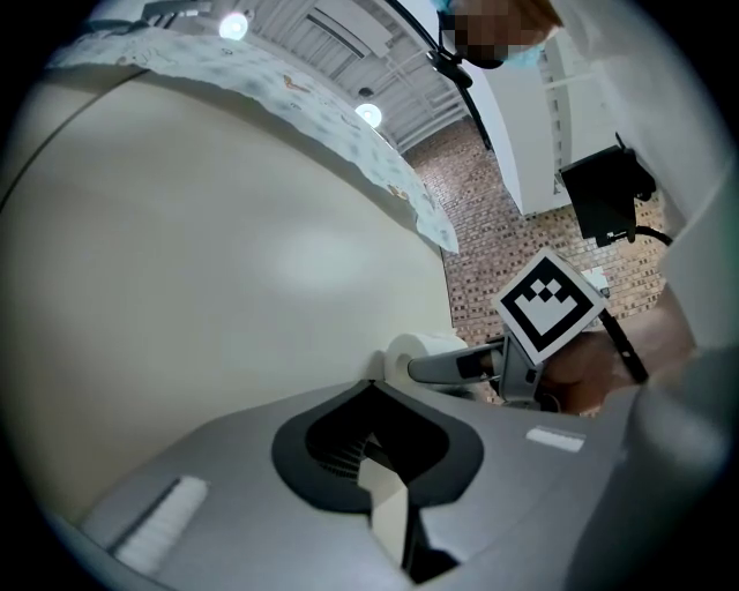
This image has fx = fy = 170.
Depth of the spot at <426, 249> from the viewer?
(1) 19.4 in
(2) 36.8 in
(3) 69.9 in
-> (1) 19.4 in
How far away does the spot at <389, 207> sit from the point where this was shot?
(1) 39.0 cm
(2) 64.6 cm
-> (1) 39.0 cm
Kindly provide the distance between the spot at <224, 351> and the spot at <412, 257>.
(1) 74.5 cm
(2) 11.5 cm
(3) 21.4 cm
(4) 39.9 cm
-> (4) 39.9 cm
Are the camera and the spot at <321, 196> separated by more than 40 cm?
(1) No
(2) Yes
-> (1) No
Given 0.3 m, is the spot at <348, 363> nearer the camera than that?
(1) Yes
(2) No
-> (1) Yes
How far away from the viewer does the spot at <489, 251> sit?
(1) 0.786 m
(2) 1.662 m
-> (2) 1.662 m
